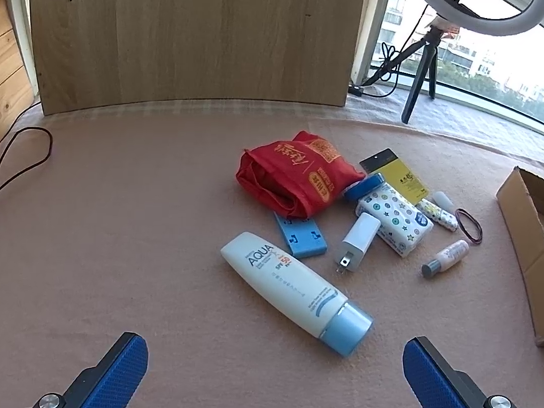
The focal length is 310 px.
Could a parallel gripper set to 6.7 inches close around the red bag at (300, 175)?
yes

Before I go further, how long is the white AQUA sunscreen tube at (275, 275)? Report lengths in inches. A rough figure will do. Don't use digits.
six inches

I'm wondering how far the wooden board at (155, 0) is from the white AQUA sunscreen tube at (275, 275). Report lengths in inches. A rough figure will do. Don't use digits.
seventeen inches

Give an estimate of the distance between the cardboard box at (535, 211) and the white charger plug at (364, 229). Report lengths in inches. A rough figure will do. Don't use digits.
ten inches

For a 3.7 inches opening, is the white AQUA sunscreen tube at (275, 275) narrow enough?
yes

